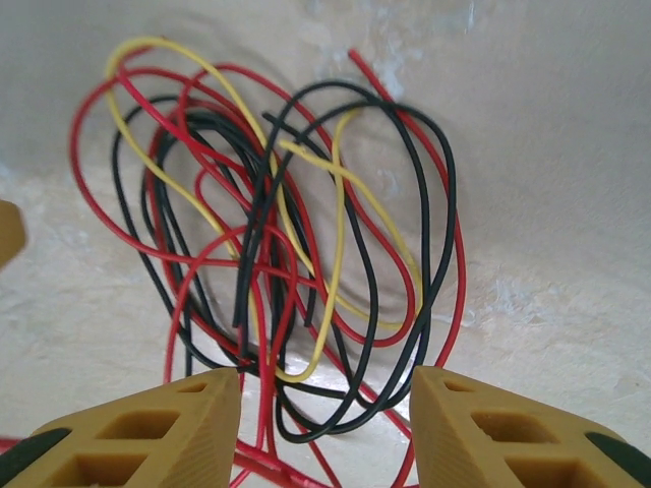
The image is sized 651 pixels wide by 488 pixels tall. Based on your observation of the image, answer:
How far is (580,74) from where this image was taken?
0.529 feet

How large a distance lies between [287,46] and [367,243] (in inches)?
3.93

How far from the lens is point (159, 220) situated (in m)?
0.193

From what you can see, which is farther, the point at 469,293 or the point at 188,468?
the point at 469,293

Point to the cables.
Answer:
(274,224)

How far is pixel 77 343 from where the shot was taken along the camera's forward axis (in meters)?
0.226

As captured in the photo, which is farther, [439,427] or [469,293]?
[469,293]

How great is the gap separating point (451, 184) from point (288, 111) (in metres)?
0.079

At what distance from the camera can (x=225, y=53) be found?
0.194m

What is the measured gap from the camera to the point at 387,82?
0.178m

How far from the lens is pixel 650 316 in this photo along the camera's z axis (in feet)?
0.531

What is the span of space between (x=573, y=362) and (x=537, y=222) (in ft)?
0.203

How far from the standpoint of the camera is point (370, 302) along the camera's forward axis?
173 millimetres

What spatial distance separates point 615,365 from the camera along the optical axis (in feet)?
0.545

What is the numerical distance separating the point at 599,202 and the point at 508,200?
0.035 metres

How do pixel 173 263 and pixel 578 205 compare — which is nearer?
pixel 578 205

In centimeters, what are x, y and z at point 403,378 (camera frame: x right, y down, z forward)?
(3.7, 6.3, 18.4)

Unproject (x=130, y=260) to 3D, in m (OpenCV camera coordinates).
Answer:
(-0.103, 0.010, 0.214)
